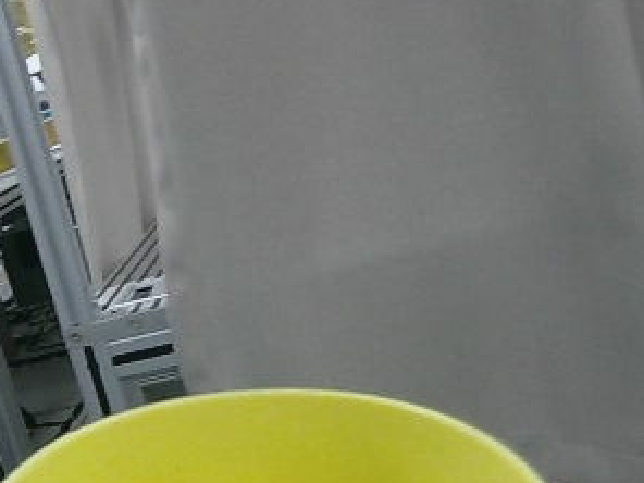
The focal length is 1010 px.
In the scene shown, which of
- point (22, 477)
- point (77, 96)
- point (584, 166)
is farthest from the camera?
point (77, 96)

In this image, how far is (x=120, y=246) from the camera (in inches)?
44.85

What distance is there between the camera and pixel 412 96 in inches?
33.35

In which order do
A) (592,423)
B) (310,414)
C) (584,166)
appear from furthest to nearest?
1. (592,423)
2. (584,166)
3. (310,414)

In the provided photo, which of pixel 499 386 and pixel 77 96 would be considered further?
pixel 77 96

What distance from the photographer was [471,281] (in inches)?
34.68

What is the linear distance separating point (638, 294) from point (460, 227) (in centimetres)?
14.8

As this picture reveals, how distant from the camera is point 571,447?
0.90m

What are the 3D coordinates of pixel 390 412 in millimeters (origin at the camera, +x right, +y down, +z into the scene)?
(10, 26, 153)

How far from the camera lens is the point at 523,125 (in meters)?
0.83

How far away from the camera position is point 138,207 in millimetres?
1205

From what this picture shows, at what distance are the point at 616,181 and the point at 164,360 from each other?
0.42 meters

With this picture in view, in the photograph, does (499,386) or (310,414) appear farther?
(499,386)

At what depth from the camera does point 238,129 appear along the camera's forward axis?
856 millimetres

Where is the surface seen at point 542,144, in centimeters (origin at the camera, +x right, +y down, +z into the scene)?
(17.3, -7.6, 82.7)

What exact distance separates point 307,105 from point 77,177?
12.44 inches

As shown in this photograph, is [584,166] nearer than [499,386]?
Yes

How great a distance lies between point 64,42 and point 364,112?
374 mm

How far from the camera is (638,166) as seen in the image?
800 mm

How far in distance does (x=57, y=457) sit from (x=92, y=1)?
41.08 inches

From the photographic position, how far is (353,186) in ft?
2.86

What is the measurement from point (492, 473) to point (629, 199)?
705 millimetres

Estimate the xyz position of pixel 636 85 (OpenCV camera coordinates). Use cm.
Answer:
(23.1, -11.5, 78.4)
